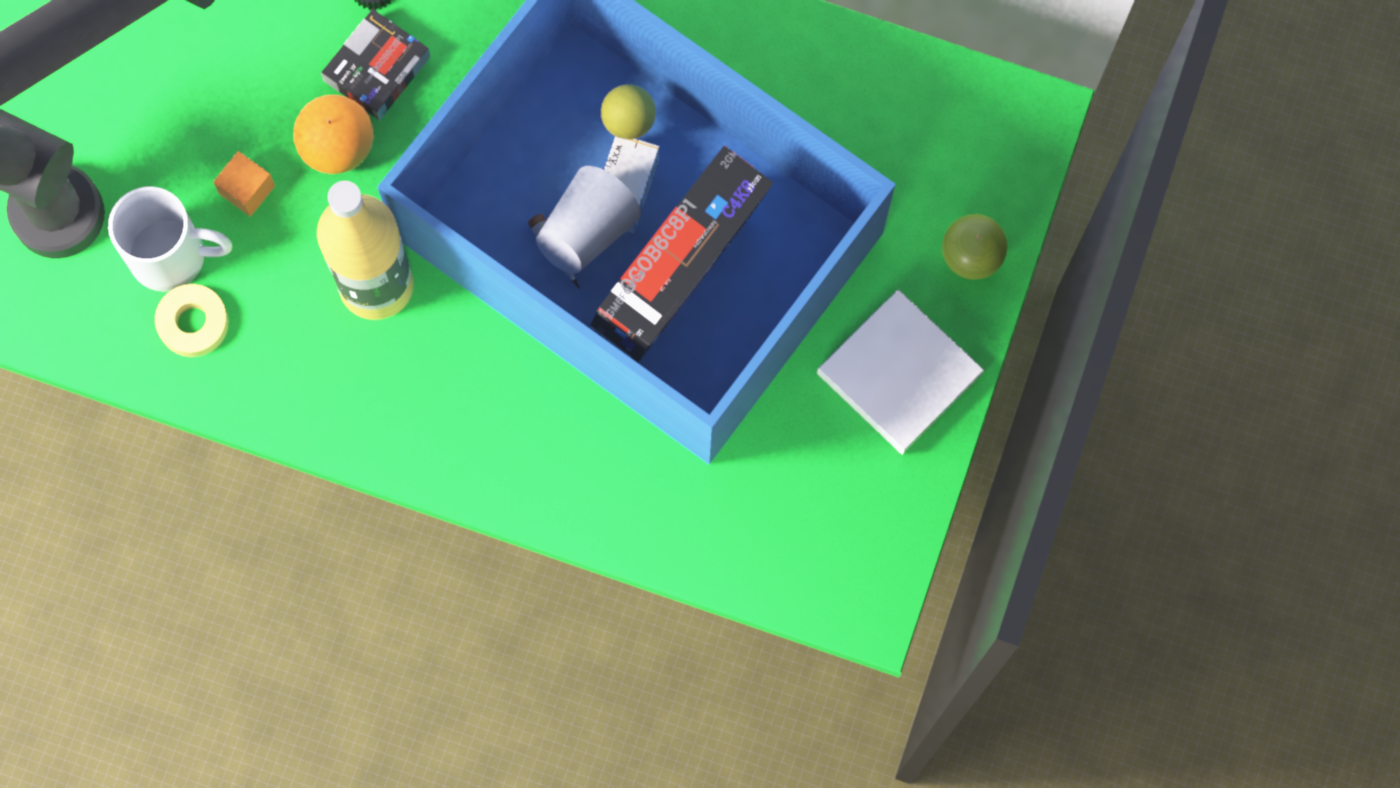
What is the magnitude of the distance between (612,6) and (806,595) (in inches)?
24.18

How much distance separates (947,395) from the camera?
2.961 meters

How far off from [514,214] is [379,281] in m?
0.207

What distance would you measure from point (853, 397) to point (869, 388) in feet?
0.061

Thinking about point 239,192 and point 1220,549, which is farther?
point 1220,549

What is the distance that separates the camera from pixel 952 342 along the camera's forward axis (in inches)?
117.08

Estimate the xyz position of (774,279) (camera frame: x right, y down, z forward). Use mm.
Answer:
(76, -116, 3006)

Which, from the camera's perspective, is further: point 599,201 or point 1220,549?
point 1220,549

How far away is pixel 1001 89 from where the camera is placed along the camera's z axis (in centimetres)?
305.8

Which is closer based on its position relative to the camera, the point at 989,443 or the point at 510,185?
the point at 510,185

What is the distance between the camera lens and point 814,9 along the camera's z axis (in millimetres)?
3076

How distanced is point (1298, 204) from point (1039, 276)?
351mm

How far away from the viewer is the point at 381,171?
3032mm

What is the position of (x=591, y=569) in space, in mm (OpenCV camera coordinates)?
(-108, 175, 2955)

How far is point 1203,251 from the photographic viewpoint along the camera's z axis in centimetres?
380.0

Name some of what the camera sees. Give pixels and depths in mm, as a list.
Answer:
- box (376, 64): 3028 mm

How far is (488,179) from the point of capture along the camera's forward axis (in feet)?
9.933

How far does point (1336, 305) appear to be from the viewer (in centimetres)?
378.5
